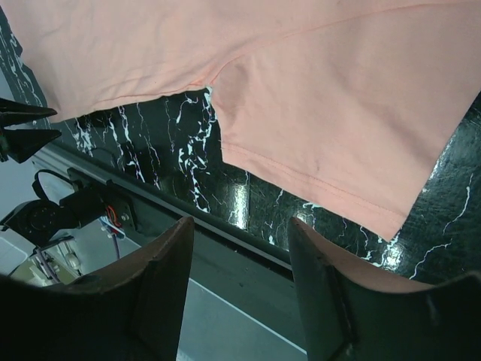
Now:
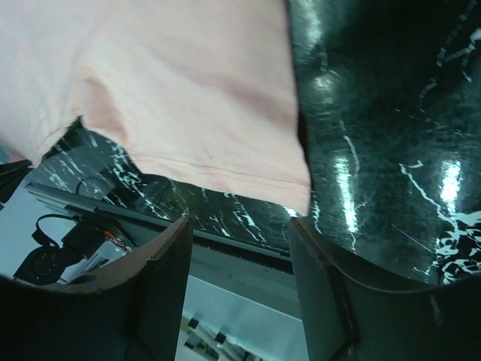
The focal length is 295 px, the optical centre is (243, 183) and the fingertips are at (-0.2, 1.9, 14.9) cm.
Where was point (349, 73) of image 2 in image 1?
out of view
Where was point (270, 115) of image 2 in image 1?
[416, 152]
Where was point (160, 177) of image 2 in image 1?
[239, 170]
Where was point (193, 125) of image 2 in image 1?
[323, 138]
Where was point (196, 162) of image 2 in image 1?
[299, 168]
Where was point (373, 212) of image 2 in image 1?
[450, 254]
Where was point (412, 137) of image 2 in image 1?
out of view
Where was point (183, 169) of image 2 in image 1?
[276, 171]
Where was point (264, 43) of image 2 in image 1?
[448, 100]
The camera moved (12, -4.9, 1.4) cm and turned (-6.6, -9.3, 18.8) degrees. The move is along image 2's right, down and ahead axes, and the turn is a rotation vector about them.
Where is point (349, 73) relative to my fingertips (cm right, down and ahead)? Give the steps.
In image 1: out of view, so can't triangulate
Estimated depth ≈ 13.1 cm
Right of the camera = (x − centre x) × depth ÷ focal length = (349 − 243) × 13.1 ÷ 295 = 4.7 cm
Down from the camera = (y − centre y) × depth ÷ focal length = (73 − 183) × 13.1 ÷ 295 = -4.9 cm
Offset = (right, down, depth) − fingertips = (4.7, -4.9, 13.1) − (-0.2, 1.9, 14.9) = (4.9, -6.8, -1.8) cm
Between the fingers? no
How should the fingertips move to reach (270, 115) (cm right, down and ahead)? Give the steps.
In image 1: (416, 152)
Lens distortion: small
With the camera's turn undone = (416, 152) rotated by (6.6, 9.3, -18.8) degrees = (465, 40)
Parallax in x = 465 − 270 = 195 px
Pixels from centre = 465 − 243 = 222 px
Depth = (focal length × move right − pixels from centre × move ahead) ÷ parallax = (295 × 12 − 222 × 1.4) ÷ 195 = (3540 − 310.8) ÷ 195 = 3229.2 ÷ 195 = 16.6 cm
Right of the camera = (x − centre x) × depth ÷ focal length = (270 − 243) × 16.6 ÷ 295 = 1.5 cm
Down from the camera = (y − centre y) × depth ÷ focal length = (115 − 183) × 16.6 ÷ 295 = -3.8 cm
Offset = (right, down, depth) − fingertips = (1.5, -3.8, 16.6) − (-0.2, 1.9, 14.9) = (1.7, -5.7, 1.7) cm
Between the fingers? no
